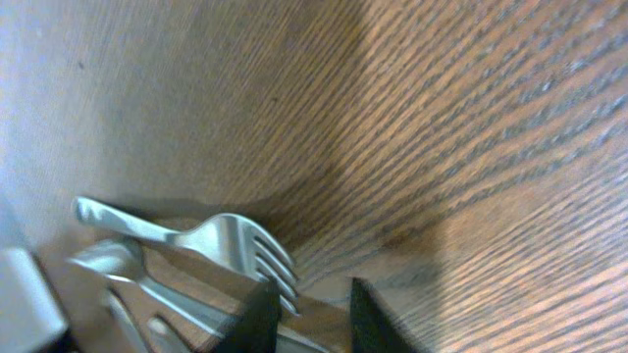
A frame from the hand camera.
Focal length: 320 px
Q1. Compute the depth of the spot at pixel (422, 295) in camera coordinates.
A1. 3.9 inches.

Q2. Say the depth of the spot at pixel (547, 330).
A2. 3.3 inches.

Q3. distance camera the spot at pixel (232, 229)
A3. 5.5 inches.

